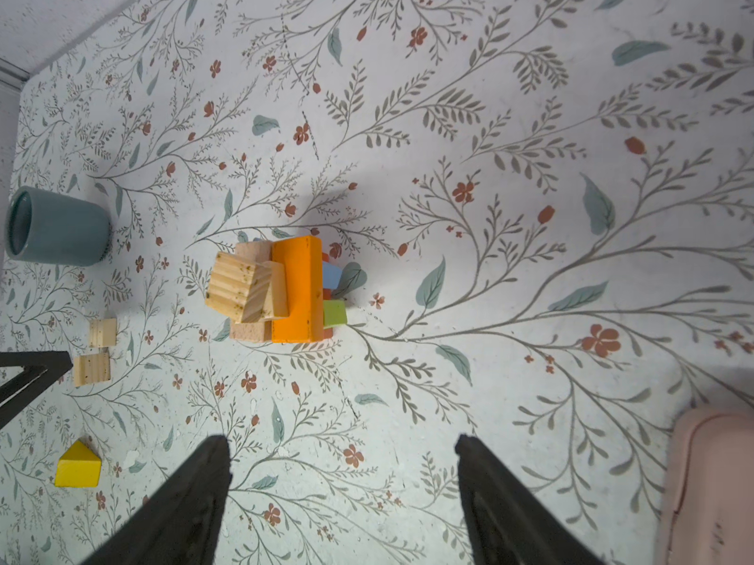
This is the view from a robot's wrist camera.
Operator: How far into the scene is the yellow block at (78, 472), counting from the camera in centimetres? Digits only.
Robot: 34.9
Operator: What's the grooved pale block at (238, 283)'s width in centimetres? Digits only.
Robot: 3.2
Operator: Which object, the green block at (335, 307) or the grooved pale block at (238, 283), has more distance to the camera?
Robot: green block
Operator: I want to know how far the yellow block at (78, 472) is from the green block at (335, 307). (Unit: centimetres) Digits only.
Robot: 37.3
